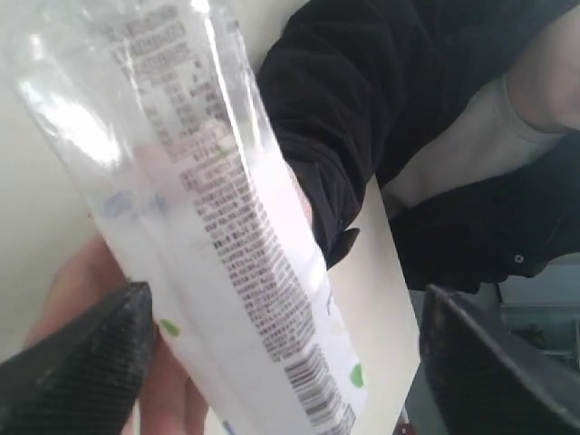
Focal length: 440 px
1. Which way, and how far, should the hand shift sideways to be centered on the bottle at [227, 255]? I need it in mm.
left by 17 millimeters
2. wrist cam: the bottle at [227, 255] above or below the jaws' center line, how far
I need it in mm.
up by 18 millimeters
